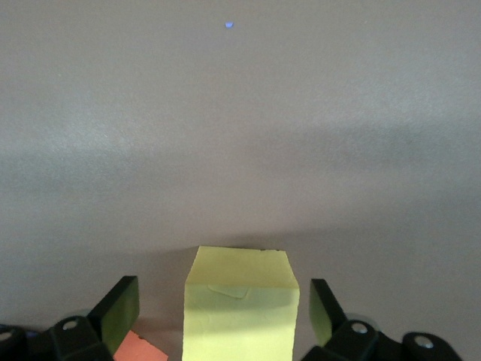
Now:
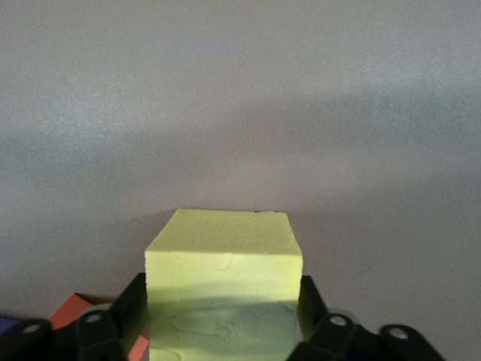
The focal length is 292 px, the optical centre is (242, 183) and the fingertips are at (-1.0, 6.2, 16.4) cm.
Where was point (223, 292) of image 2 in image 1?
[241, 318]
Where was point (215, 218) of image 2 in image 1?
[231, 255]
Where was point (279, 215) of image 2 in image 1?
[280, 253]
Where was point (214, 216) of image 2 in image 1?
[230, 253]
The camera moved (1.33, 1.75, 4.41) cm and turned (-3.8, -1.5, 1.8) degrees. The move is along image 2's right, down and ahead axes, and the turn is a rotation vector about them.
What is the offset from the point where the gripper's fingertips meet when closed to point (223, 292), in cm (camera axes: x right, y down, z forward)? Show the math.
Match in image 1: (241, 318)
Lens distortion: small
Corrected for the turn = (241, 318) rotated by (3.8, 1.5, -1.8) degrees = (252, 295)
Parallax in x = 252 − 223 = 29 px
Pixels from centre = 252 − 242 = 10 px
Depth = (focal length × move right − pixels from centre × move ahead) / parallax = (292 × 1.33 − 10 × 4.41) / 29 = (388.36 − 44.1) / 29 = 344.26 / 29 = 11.9 cm
Right of the camera = (x − centre x) × depth / focal length = (223 − 242) × 11.9 / 292 = -0.8 cm
Down from the camera = (y − centre y) × depth / focal length = (292 − 183) × 11.9 / 292 = 4.4 cm
Offset = (right, down, depth) − fingertips = (-0.8, 4.4, 11.9) − (-1.0, 6.2, 16.4) = (0.2, -1.8, -4.5) cm
Between the fingers? no
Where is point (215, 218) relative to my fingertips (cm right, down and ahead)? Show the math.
Match in image 1: (231, 255)
Lens distortion: small
Corrected for the turn = (231, 255) rotated by (3.8, 1.5, -1.8) degrees = (241, 235)
Parallax in x = 241 − 215 = 26 px
Pixels from centre = 241 − 242 = -1 px
Depth = (focal length × move right − pixels from centre × move ahead) / parallax = (292 × 1.33 − (-1) × 4.41) / 26 = (388.36 − (-4.41)) / 26 = 392.77 / 26 = 15.1 cm
Right of the camera = (x − centre x) × depth / focal length = (215 − 242) × 15.1 / 292 = -1.4 cm
Down from the camera = (y − centre y) × depth / focal length = (218 − 183) × 15.1 / 292 = 1.8 cm
Offset = (right, down, depth) − fingertips = (-1.4, 1.8, 15.1) − (-1.0, 6.2, 16.4) = (-0.4, -4.4, -1.3) cm
Between the fingers? no
